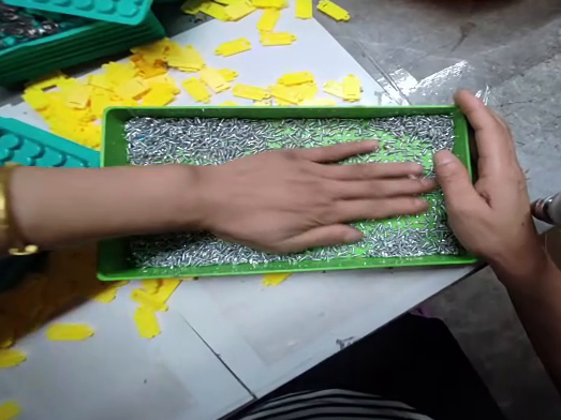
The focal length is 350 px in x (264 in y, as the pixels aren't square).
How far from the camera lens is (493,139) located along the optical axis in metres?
0.184

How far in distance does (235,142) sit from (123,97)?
9.8 cm

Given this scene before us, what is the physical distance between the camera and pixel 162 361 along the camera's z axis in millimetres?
296

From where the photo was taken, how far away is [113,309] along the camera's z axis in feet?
0.983

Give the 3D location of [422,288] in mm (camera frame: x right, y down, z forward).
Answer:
(111, 80, 262)

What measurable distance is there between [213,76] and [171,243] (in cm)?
17.1

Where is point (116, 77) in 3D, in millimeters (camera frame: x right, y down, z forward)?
(-119, -134, 281)

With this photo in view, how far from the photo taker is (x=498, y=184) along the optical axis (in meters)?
0.183

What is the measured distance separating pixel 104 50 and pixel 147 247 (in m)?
0.197

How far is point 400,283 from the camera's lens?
265mm

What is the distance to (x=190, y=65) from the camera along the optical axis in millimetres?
279

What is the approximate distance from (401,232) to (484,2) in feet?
0.891

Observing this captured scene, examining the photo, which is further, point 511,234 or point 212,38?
point 212,38

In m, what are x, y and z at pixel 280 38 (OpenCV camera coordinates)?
(0.000, -0.185, 0.268)

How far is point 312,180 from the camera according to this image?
0.752 feet

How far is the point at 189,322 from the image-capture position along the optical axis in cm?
29.2

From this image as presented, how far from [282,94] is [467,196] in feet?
0.582

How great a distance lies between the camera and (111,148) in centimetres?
25.9

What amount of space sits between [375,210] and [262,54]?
19.0 centimetres

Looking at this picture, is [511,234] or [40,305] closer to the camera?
[511,234]
